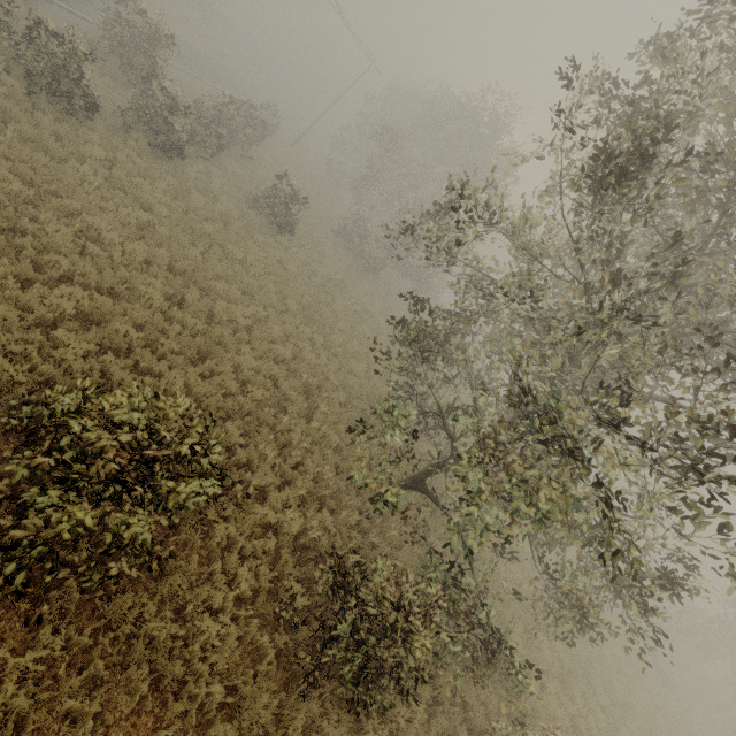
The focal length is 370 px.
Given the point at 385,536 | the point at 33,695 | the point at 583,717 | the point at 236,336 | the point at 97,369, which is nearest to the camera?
the point at 33,695

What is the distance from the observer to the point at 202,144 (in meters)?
18.9

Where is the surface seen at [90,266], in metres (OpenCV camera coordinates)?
(-6.67, -2.44, 8.84)

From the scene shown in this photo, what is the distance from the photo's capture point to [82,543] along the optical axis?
564 centimetres

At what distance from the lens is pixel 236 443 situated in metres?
9.12

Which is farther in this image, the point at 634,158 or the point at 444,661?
the point at 444,661

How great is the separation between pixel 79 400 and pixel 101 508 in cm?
180

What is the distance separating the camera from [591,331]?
14.8 ft

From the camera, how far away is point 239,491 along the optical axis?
537cm

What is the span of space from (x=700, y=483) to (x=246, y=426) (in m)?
8.88

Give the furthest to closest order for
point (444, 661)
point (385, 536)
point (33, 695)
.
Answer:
point (385, 536) > point (444, 661) > point (33, 695)

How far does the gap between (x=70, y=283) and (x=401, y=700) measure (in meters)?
11.1

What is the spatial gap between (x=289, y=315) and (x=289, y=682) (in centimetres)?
1182

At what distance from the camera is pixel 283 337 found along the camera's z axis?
45.9 feet

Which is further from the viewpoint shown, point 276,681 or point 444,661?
point 444,661

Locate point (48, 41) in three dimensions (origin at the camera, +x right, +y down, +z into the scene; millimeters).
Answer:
(-9539, -9745, 11000)

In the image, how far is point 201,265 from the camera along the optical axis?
41.8 ft

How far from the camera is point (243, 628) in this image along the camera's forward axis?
6781 mm

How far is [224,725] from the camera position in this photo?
5586 millimetres

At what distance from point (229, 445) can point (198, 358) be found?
2.91 metres

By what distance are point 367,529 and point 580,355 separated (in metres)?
7.32

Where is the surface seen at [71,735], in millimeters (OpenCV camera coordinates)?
(-3687, 4575, 4582)

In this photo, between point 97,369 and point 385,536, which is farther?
point 385,536
